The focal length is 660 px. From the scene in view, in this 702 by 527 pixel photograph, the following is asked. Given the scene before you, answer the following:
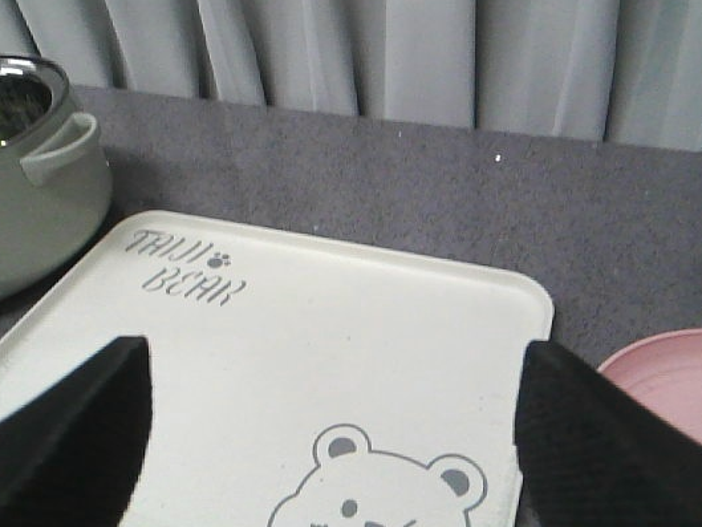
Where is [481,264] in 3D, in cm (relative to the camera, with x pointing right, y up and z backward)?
(10.4, -0.1, -52.9)

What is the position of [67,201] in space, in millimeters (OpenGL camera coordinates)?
(-229, 51, -528)

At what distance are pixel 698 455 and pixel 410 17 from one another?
611 millimetres

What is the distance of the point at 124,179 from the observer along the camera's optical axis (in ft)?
2.202

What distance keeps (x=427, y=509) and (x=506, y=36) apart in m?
0.451

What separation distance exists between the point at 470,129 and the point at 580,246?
0.693ft

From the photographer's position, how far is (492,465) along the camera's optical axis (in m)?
0.396

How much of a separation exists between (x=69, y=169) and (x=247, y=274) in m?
0.165

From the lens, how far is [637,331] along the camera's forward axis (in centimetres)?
46.3

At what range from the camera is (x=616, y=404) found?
95mm

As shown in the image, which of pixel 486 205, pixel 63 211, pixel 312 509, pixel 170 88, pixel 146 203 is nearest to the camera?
pixel 312 509

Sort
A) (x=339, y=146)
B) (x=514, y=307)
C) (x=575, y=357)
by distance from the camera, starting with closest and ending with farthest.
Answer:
(x=575, y=357) → (x=514, y=307) → (x=339, y=146)

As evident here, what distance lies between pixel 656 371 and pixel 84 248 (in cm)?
46.7

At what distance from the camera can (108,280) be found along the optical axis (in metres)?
0.548

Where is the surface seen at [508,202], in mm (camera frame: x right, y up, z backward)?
(141, 55, -589)

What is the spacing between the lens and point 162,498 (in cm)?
39.8

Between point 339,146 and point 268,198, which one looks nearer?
point 268,198

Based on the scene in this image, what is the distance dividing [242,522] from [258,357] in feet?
0.392

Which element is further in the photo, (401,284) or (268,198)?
(268,198)

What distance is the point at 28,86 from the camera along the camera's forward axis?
594mm

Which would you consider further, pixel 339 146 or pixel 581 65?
pixel 339 146

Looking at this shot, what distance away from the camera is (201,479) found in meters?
0.405

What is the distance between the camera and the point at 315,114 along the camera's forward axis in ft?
2.457
